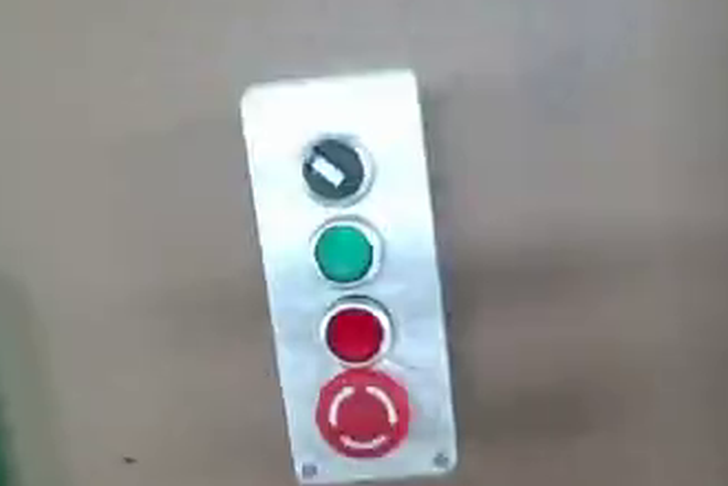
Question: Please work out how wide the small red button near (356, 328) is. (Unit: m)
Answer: About 0.026m.

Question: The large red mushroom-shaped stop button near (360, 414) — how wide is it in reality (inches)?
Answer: About 1.5in.

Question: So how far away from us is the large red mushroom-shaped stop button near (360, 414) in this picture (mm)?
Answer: About 347mm.

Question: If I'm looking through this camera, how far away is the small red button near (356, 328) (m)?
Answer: About 0.346m.

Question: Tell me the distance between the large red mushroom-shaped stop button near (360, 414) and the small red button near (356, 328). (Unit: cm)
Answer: About 3.5cm.

